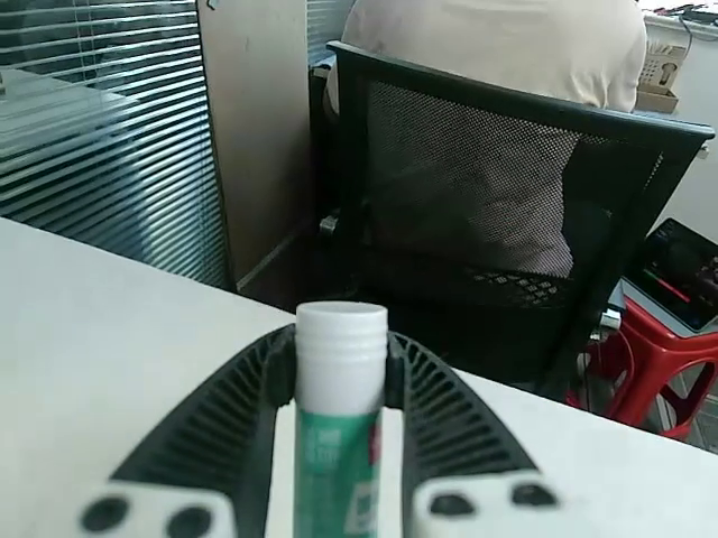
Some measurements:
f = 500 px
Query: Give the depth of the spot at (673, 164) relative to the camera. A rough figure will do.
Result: 60 centimeters from the camera.
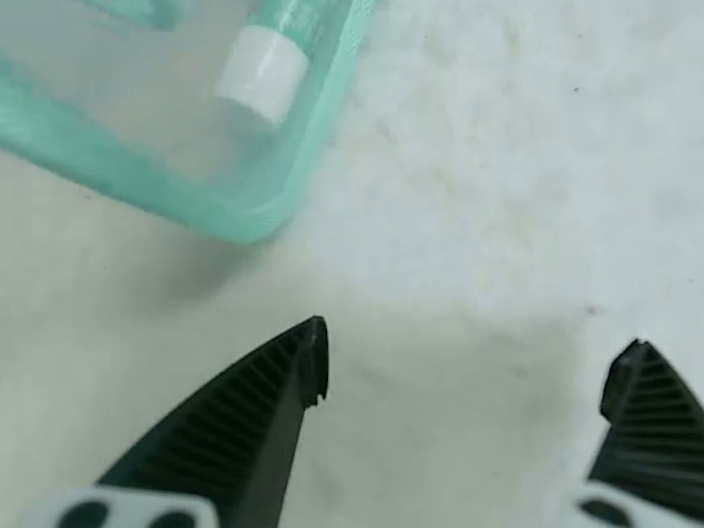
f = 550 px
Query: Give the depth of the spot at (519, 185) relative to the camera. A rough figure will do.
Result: 15 centimeters from the camera.
